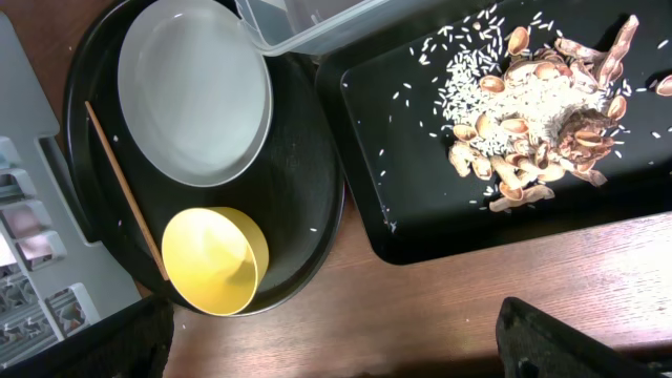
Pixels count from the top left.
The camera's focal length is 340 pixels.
### How far forward along the tool axis does the plate near <192, 78> sit relative to the gripper's fingertips (meters)? Digits only.
0.301

### is the gripper right of the plate near <192, 78>
yes

